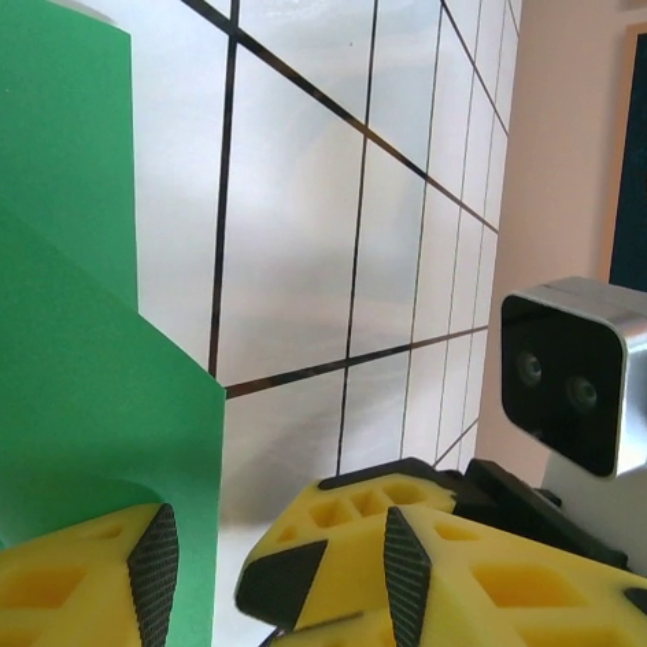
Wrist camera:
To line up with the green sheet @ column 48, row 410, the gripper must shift left.
